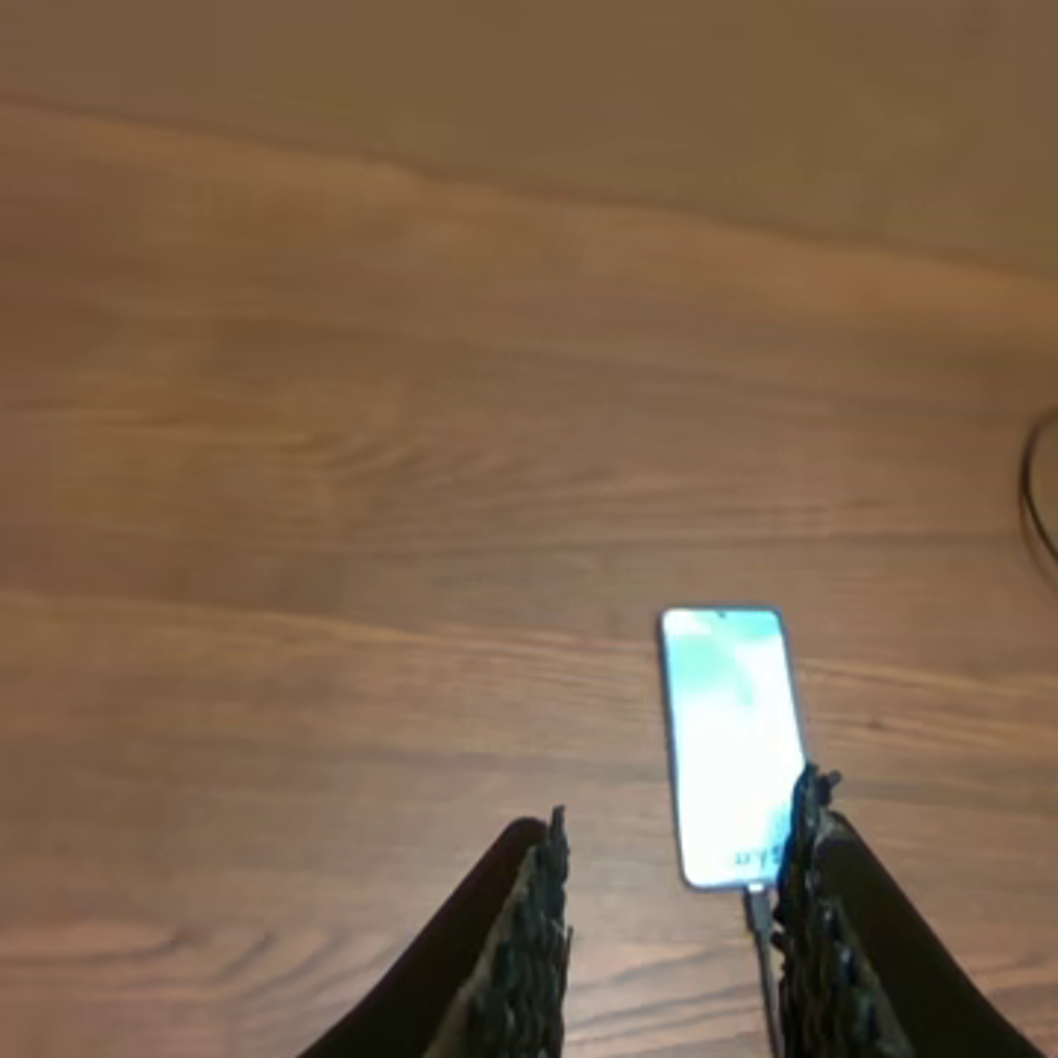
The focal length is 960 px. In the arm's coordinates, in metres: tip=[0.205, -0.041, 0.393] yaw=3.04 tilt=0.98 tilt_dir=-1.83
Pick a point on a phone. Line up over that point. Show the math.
Phone: pixel (736, 739)
Going straight down, the gripper lands at: (448, 1013)
Offset right in the picture ≈ 0.144 m
Offset up in the picture ≈ 0.139 m
Picture right, in the arm's axes = (cos(yaw), sin(yaw)) = (cos(3.04), sin(3.04)) = (-0.995, 0.101)
Picture up, in the arm's axes = (-sin(yaw), cos(yaw)) = (-0.101, -0.995)
Move = offset right × picture right + offset up × picture up = 0.144 × (-0.995, 0.101) + 0.139 × (-0.101, -0.995) = (-0.157, -0.124) m
New position = tip + move = (0.205, -0.041) + (-0.157, -0.124) = (0.048, -0.165) m
Distance to move = √((-0.157)² + (-0.124)²) = 0.200 m
Already lined up (within 0.02 m)? 0.200 ≥ 0.02, so no
